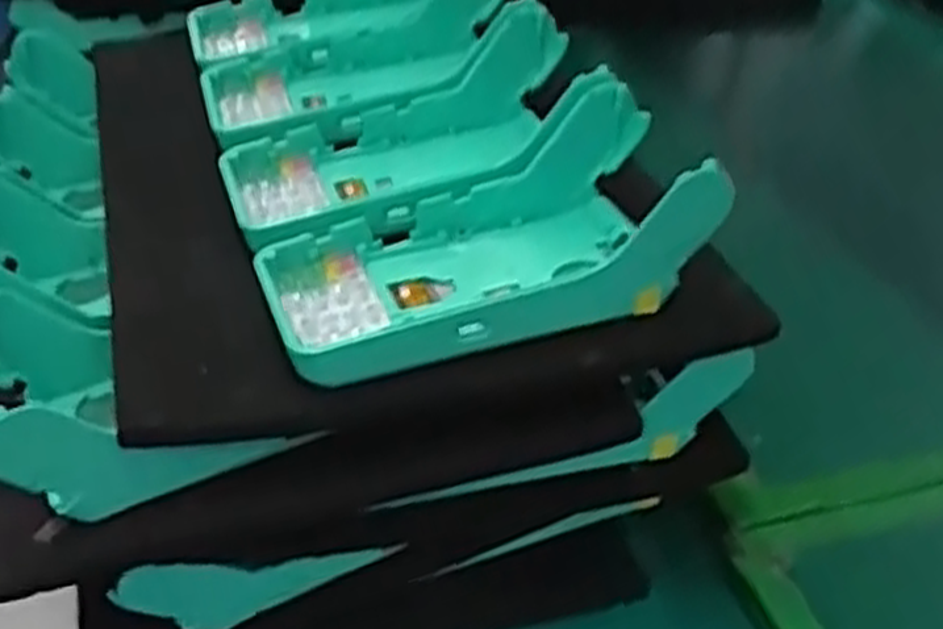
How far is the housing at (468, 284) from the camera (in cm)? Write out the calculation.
Edge pixels: (270, 314), (732, 206)
Physical span: about 18.2 cm
Span in pixels = sqrt((732 - 270)^2 + (314 - 206)^2) = 474 px
Focal length: about 1050 px
Distance = focal length * physical span / span in pixels = 1050 * 18.2 / 474 = 40.3 cm
